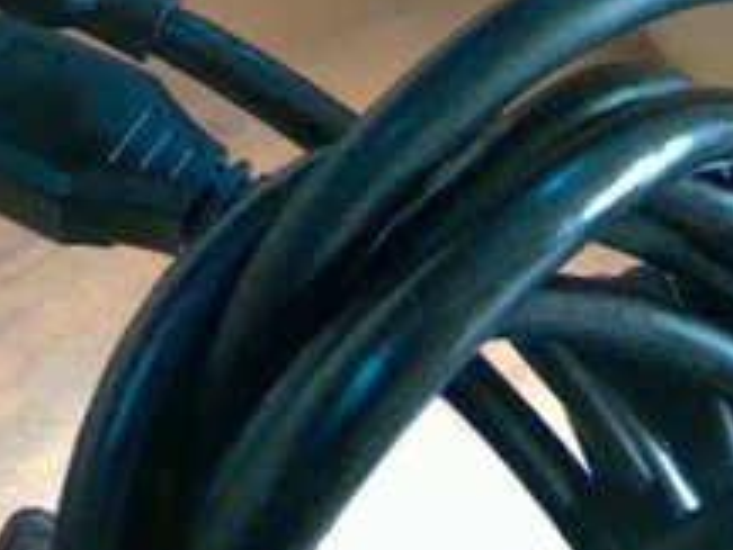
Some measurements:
What's the distance from my viewpoint to pixel (52, 62) in centimetres? No need to be exact. Number only.
=> 12
Note to self: check how much farther pixel (32, 359) is from the camera than pixel (477, 251). In centimetres, please. No need to be exact. Number only.
=> 36
Say how much deeper pixel (150, 140) sits than pixel (234, 480). In centimetres, please. No need to be exact. Number only.
=> 4
distance from camera to pixel (197, 474) in centimetres? No need to be exact. Number only.
=> 8
What's the range from the camera to pixel (474, 55) in centimetres? No need to be exact. Number only.
=> 9
How far does pixel (32, 359) sit from pixel (477, 251) in centimetres? No need to be exact. Number only.
=> 39
dist pixel (197, 474) to pixel (150, 140) in centimetres? No need to be exact. Number only.
=> 5
